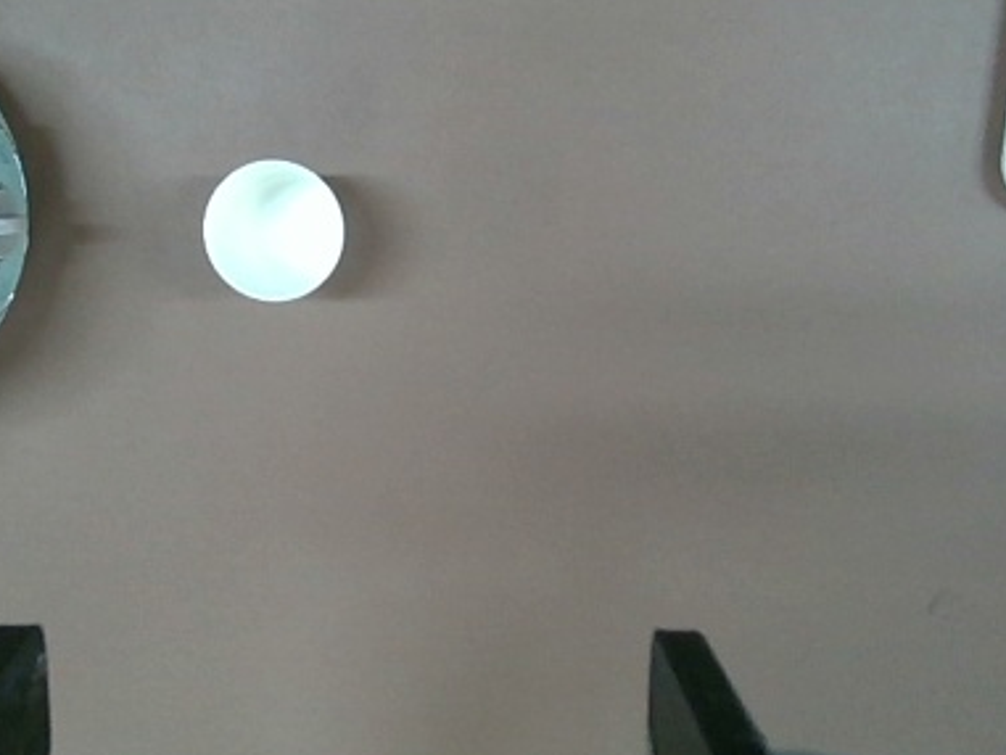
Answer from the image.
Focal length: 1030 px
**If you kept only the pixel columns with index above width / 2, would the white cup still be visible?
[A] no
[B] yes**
[A]

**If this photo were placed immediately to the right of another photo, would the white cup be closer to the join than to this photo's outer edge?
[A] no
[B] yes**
[B]

